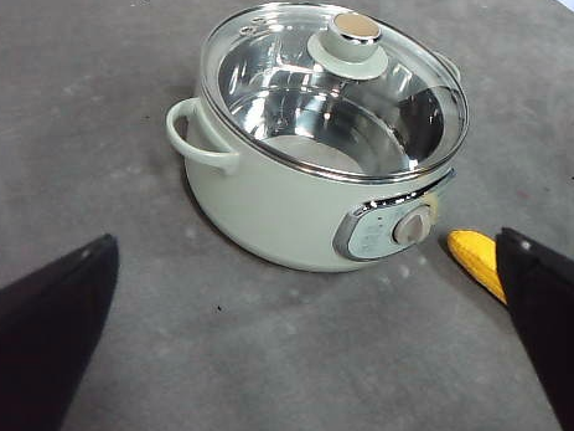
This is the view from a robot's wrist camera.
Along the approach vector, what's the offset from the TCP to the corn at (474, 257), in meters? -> About 0.339 meters, forward only.
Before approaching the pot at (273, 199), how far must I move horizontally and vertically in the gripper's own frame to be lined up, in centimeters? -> It's 2.6 centimeters to the left and 12.4 centimeters down.
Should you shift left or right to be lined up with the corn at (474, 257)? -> From what I can see, right.
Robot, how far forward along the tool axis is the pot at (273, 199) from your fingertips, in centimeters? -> 27.1 centimeters along the approach axis.
